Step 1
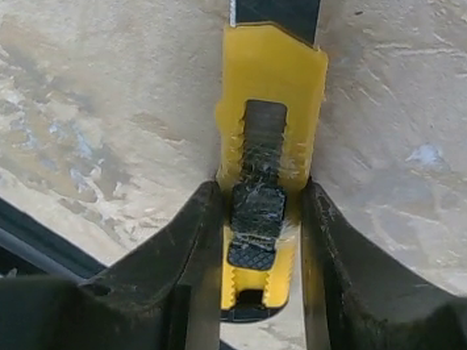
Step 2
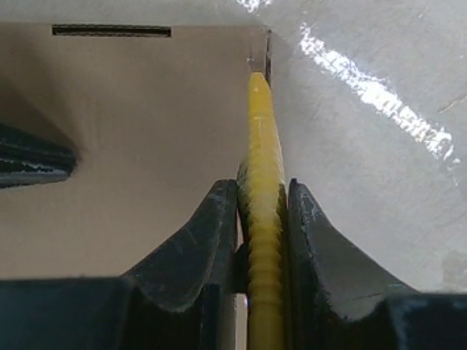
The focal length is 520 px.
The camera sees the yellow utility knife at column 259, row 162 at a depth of 141 millimetres.
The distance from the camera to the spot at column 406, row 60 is 241 millimetres.
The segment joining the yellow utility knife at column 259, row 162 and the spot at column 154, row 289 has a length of 69 millimetres.
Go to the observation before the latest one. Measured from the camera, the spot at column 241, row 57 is 108 millimetres away.
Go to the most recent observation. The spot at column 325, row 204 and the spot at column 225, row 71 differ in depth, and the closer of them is the spot at column 225, row 71.
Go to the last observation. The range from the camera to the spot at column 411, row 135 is 251 millimetres.
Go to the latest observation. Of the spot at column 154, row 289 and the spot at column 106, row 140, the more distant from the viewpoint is the spot at column 106, row 140.
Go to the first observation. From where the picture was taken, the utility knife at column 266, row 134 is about 122 millimetres away.
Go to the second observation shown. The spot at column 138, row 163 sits 230 millimetres from the camera.
